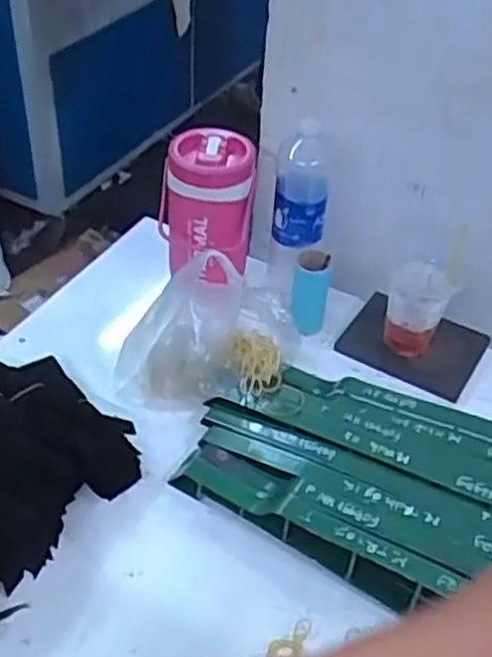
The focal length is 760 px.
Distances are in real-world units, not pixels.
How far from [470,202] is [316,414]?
1.801 feet

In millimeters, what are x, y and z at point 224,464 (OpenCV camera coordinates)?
(-28, 178, 991)

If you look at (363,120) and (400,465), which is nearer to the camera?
(400,465)

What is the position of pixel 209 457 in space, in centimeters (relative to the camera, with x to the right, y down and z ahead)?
(-4.8, 17.0, 100.0)

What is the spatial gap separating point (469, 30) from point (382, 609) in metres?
0.808

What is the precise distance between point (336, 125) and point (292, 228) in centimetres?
23.8

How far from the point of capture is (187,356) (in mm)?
1021

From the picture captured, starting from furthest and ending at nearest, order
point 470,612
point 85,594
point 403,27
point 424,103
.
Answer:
point 424,103
point 403,27
point 85,594
point 470,612

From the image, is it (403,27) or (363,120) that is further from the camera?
(363,120)

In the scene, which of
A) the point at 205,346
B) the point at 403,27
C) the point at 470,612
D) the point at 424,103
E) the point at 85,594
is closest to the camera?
the point at 470,612

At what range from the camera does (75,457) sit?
0.909 meters

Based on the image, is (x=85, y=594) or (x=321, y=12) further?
(x=321, y=12)

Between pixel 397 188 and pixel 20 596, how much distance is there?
0.835m

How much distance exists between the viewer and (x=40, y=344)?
1185 mm

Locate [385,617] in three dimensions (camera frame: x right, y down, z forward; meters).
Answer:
(0.161, 0.334, 0.881)

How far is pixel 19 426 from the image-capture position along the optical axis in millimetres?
903

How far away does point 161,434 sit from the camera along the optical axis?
3.512 feet

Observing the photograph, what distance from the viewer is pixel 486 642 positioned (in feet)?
1.421

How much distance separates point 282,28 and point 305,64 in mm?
81

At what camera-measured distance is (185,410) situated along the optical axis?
110.1cm

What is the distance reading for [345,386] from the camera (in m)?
1.077

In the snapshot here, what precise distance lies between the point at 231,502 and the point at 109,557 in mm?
166

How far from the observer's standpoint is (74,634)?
33.59 inches
